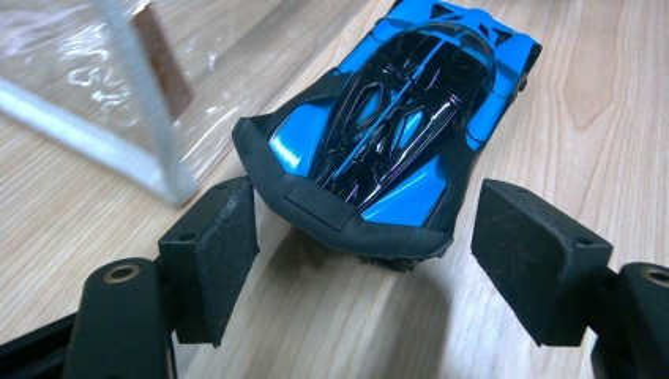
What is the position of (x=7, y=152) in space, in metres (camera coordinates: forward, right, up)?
(0.131, -0.126, 0.014)

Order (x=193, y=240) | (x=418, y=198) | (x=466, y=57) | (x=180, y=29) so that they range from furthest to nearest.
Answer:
(x=180, y=29)
(x=466, y=57)
(x=418, y=198)
(x=193, y=240)

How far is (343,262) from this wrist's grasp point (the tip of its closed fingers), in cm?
1.9

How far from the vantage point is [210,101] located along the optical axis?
0.150 metres

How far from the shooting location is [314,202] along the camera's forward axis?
84 mm

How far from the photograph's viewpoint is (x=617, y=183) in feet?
0.453

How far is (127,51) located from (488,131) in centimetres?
10.1

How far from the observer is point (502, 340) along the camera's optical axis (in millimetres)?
105

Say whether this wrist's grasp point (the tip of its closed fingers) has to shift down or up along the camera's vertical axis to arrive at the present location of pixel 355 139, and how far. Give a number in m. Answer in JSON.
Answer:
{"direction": "up", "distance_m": 0.022}

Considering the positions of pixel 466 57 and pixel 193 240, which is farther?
pixel 466 57

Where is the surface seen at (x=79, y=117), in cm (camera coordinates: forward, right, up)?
(14.1, -10.6, 3.0)

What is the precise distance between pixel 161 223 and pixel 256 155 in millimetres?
53

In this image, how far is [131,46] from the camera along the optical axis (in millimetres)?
80

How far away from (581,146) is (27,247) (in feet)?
0.706

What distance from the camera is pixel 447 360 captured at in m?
0.102

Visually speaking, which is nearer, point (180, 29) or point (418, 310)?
point (418, 310)

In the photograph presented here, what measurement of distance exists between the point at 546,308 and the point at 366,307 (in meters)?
0.054

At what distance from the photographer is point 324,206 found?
0.273 ft

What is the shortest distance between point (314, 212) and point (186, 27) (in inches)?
5.79

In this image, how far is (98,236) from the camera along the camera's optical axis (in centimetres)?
11.6

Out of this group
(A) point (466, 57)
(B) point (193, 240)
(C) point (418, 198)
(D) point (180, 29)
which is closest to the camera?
(B) point (193, 240)

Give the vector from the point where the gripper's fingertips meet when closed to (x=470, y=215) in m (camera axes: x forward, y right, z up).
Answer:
(0.010, 0.040, -0.002)

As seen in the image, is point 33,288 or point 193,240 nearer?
point 193,240

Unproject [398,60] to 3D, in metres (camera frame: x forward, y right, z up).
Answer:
(0.114, 0.021, 0.043)

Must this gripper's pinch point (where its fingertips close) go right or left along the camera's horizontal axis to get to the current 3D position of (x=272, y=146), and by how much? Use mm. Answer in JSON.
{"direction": "left", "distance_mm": 27}

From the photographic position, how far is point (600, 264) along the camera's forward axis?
0.201ft
